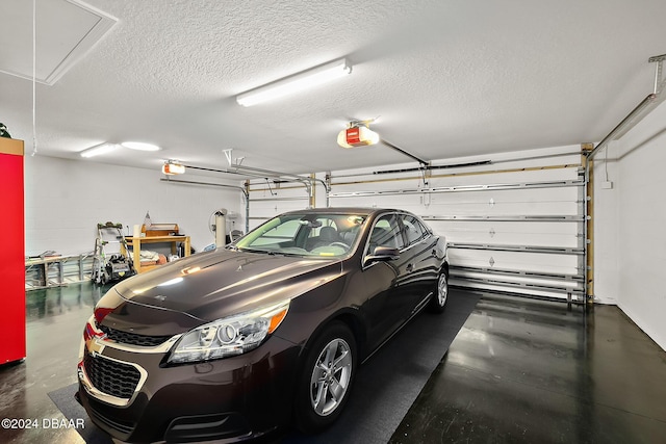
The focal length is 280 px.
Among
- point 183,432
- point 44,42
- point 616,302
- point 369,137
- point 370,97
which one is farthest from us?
point 616,302

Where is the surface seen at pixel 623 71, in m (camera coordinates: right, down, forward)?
(2.37, -1.23, 2.29)

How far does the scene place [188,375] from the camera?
1.27m

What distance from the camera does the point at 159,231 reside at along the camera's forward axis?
22.9ft

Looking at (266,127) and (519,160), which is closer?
(266,127)

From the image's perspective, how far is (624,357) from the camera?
276cm

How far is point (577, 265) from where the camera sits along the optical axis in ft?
15.0

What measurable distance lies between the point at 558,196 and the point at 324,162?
173 inches

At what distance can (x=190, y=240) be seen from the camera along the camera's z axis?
8234mm

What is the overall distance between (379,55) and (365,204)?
189 inches

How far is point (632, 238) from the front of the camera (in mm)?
3773

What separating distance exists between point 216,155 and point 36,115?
2563 mm

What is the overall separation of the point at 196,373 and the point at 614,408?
9.18ft

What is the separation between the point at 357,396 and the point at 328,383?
509 mm

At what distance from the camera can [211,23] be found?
177 cm

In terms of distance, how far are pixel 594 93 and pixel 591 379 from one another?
2613mm

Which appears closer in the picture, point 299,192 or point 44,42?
point 44,42

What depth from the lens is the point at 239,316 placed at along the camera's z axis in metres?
1.42

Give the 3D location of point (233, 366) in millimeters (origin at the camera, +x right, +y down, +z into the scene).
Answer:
(-462, 672, 1308)

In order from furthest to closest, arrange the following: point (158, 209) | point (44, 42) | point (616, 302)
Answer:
point (158, 209), point (616, 302), point (44, 42)

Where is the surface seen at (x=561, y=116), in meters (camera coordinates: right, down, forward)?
(2.75, -1.27, 3.39)

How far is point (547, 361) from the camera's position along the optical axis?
2660 mm

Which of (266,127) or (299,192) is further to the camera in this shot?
(299,192)
